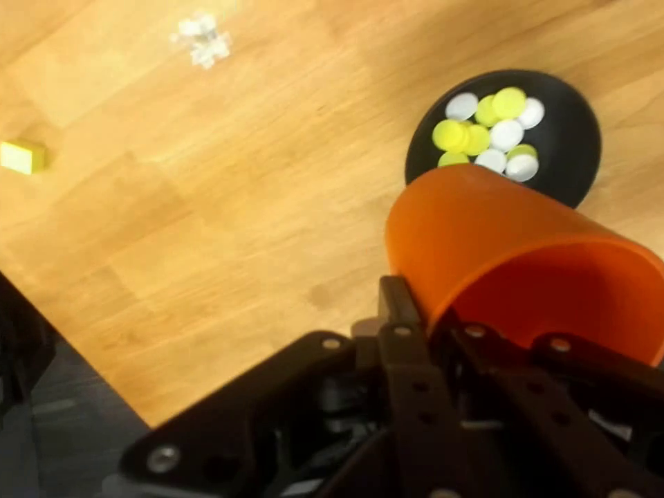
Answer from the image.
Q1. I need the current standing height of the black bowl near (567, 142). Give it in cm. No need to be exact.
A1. 6

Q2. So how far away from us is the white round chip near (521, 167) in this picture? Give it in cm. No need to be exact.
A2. 51

